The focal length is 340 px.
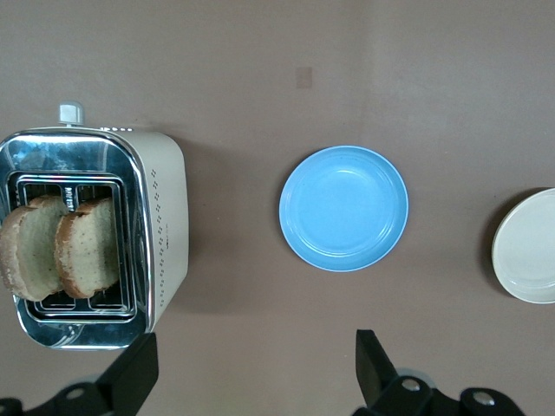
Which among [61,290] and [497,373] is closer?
[61,290]

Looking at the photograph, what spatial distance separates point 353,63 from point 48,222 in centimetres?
43.9

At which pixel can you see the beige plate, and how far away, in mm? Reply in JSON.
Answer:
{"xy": [527, 252], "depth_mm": 544}

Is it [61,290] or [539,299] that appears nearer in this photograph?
[61,290]

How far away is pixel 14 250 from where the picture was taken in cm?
30.9

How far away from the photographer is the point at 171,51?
47.8 cm

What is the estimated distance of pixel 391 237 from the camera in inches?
21.01

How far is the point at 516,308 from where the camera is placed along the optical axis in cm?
58.5

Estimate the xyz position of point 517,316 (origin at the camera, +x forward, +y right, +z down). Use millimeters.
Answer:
(588, 419, 186)

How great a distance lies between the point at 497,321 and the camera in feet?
1.93

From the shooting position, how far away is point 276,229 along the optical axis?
1.779 feet

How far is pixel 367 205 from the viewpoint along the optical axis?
0.53m

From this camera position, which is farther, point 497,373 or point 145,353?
point 497,373

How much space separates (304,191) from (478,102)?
295 mm

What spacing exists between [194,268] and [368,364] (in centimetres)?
46.2

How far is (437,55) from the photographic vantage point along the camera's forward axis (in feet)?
1.60

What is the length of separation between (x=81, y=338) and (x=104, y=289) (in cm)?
6.7

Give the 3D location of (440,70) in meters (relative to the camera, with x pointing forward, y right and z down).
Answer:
(0.494, 0.238, -0.209)
